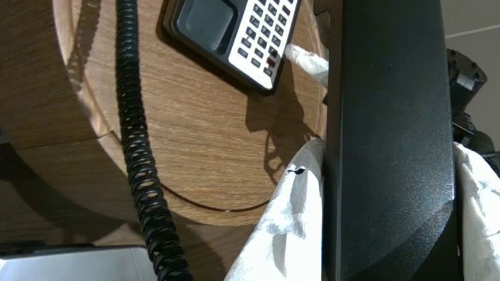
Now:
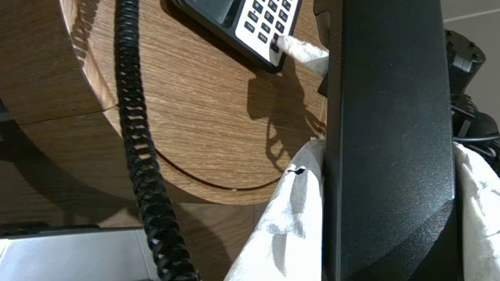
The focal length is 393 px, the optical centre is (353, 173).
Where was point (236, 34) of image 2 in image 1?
[229, 60]
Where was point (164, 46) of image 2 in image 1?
[159, 73]
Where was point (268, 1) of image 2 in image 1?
[261, 27]
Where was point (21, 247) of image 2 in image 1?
[15, 267]
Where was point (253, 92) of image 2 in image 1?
[247, 114]
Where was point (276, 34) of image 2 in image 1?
[269, 58]
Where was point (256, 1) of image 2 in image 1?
[249, 28]
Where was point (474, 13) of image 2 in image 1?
[467, 32]
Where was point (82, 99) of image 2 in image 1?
[78, 127]
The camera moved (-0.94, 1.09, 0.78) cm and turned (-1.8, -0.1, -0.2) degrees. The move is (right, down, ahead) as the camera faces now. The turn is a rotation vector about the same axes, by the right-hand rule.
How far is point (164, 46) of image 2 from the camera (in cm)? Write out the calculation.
Same point in image 1: (159, 73)
Lens distortion: small
Without the rotation = (159, 73) rotated by (1.8, 0.1, 0.2) degrees = (159, 59)
Parallax in y = 59 - 46 = 13 px
Pixels from centre = 59 - 173 = -114 px
Depth = (focal length · move down - pixels from centre · move ahead) / parallax = (393 · 1.09 - (-114) · 0.78) / 13 = (428.37 - (-88.92)) / 13 = 517.29 / 13 = 39.8 cm
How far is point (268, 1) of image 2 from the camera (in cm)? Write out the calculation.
Same point in image 1: (261, 27)
Lens distortion: small
Without the rotation = (261, 27) rotated by (1.8, 0.1, 0.2) degrees = (261, 13)
Parallax in y = 13 - 1 = 12 px
Pixels from centre = 13 - 173 = -160 px
Depth = (focal length · move down - pixels from centre · move ahead) / parallax = (393 · 1.09 - (-160) · 0.78) / 12 = (428.37 - (-124.8)) / 12 = 553.17 / 12 = 46.1 cm
